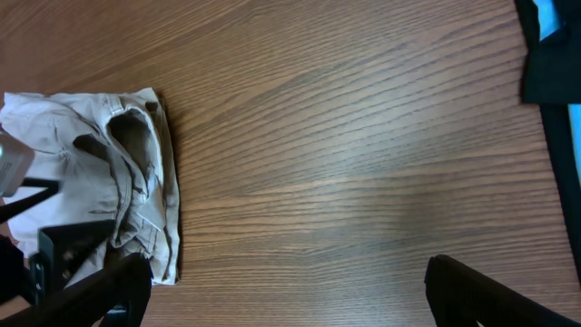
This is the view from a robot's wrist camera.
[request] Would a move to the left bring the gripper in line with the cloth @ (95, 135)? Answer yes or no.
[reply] Yes.
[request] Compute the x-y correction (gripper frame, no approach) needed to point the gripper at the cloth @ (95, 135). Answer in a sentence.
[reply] The in-plane displacement from the gripper axis to the cloth @ (95, 135) amounts to 21.6 cm to the left and 3.8 cm down.
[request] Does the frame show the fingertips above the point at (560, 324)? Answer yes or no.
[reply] Yes.
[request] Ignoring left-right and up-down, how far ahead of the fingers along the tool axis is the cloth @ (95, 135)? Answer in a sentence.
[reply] The approach-axis offset between the TCP and the cloth @ (95, 135) is 23.6 cm.
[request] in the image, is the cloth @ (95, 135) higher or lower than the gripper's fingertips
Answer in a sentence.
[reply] In the image, the cloth @ (95, 135) appears higher than the gripper's fingertips.
